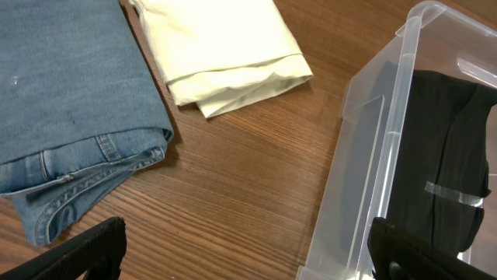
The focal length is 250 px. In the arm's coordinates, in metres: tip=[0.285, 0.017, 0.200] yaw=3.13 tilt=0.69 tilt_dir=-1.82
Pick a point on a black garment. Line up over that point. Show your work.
Black garment: pixel (443, 158)
Going straight down, the gripper lands at: (213, 206)
Offset right in the image ≈ 0.271 m
Offset up in the image ≈ 0.057 m
Image right, in the arm's axes = (cos(yaw), sin(yaw)) = (cos(3.13), sin(3.13)) = (-1.000, 0.012)
Image up, in the arm's axes = (-sin(yaw), cos(yaw)) = (-0.012, -1.000)
Move = offset right * image right + offset up * image up = 0.271 * (-1.000, 0.012) + 0.057 * (-0.012, -1.000) = (-0.272, -0.054) m
Target = tip + move = (0.285, 0.017) + (-0.272, -0.054) = (0.013, -0.037) m
Distance to move = sqrt((-0.272)^2 + (-0.054)^2) = 0.277 m
Lined up before the move (within 0.02 m)? 0.277 >= 0.02, so no
